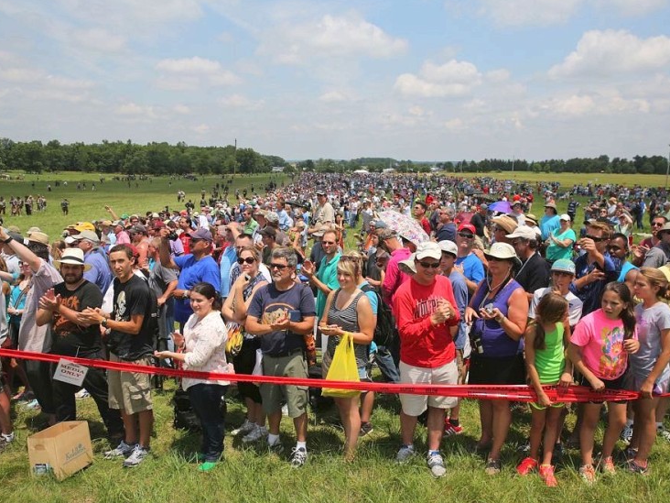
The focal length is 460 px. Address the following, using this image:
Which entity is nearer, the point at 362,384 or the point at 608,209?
the point at 362,384

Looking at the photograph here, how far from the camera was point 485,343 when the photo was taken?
4.15 metres

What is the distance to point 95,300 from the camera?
4.58 meters

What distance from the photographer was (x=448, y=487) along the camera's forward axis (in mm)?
3861

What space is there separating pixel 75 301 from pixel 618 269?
19.0ft

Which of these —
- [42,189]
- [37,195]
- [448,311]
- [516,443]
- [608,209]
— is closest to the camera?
[448,311]

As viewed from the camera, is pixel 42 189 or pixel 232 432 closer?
pixel 232 432

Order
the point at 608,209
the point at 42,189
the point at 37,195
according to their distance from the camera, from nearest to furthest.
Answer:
the point at 608,209, the point at 37,195, the point at 42,189

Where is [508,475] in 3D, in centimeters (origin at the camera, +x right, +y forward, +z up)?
(151, 399, -194)

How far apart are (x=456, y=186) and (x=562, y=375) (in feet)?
205

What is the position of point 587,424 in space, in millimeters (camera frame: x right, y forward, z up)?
(2208, 4021, -1516)

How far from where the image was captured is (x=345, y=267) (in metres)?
4.20

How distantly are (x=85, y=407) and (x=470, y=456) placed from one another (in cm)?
471

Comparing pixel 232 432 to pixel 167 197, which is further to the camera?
pixel 167 197

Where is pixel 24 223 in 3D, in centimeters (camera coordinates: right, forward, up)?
(-2306, 3470, 209)

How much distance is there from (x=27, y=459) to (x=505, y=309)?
487 cm

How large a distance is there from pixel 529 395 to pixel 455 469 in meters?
0.94

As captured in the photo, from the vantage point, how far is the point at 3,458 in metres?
4.67

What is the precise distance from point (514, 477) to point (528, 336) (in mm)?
1220

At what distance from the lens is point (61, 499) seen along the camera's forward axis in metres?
3.88

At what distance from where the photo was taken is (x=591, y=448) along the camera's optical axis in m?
4.01

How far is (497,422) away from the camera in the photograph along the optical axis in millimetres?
4161

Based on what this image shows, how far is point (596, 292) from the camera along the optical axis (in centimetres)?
522
